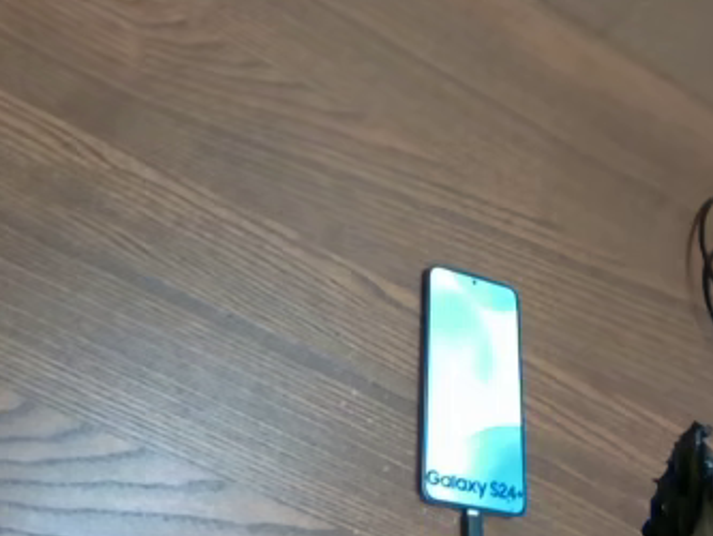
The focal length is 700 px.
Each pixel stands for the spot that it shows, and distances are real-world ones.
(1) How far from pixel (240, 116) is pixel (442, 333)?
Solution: That's roughly 200 mm.
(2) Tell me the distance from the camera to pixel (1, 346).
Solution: Roughly 344 mm.
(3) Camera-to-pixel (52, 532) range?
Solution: It's roughly 326 mm from the lens.
